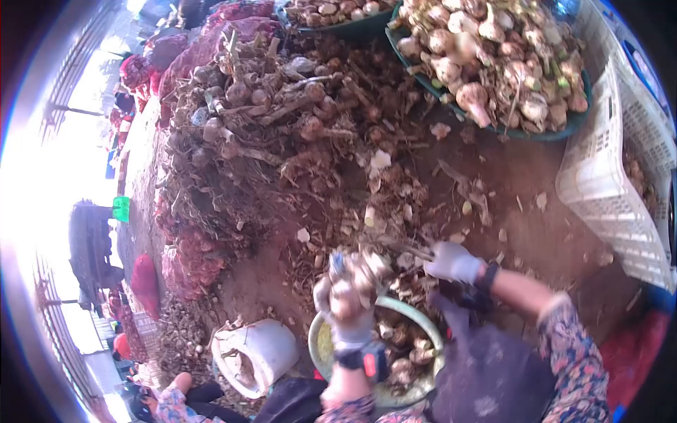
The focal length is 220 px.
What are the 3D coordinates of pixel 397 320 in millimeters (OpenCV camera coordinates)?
(109, 260, 496)

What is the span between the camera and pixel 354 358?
0.296 meters

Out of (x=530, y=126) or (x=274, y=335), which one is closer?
(x=530, y=126)

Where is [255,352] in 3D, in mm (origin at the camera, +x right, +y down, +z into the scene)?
(-289, 398, 501)

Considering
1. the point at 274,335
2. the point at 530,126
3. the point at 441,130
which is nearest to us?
the point at 530,126

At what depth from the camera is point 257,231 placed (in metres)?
0.692

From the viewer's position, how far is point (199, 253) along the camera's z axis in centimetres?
62.5

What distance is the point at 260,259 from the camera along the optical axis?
2.381ft

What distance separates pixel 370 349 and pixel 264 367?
42.5cm

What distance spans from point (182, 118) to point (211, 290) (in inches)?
31.14

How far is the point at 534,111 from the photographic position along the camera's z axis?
24.1cm

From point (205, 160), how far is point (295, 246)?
37.5cm

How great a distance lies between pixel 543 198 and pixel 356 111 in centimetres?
55.0

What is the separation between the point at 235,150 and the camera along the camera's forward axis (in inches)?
16.20

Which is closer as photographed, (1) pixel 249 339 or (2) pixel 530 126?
(2) pixel 530 126

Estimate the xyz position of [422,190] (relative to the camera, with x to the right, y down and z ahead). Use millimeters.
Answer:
(160, -63, 490)

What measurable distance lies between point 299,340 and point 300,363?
0.122 m

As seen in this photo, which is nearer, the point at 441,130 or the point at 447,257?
the point at 447,257

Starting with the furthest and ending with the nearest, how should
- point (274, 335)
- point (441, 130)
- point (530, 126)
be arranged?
point (274, 335) > point (441, 130) > point (530, 126)

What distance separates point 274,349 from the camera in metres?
0.565

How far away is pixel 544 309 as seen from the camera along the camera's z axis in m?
0.224

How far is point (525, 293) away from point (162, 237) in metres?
2.099

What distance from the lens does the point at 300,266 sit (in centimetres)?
63.4
